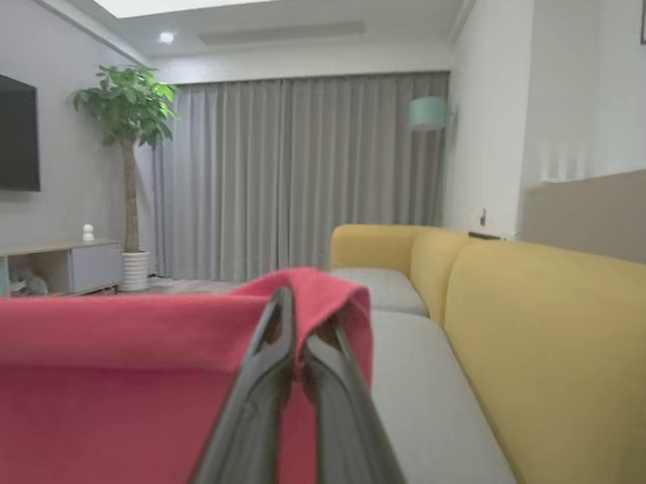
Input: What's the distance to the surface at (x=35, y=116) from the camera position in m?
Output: Its depth is about 2.37 m.
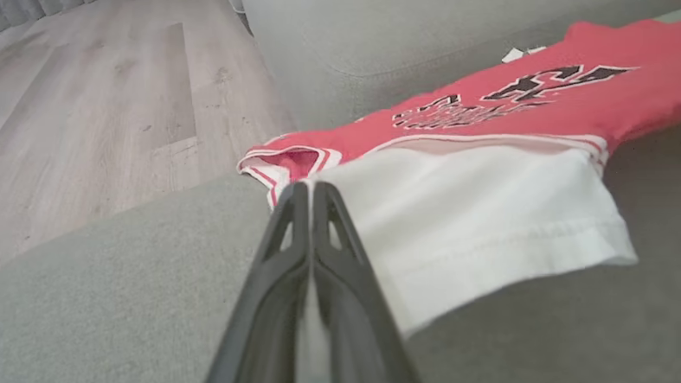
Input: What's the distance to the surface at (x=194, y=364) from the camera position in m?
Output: Its depth is about 0.22 m.
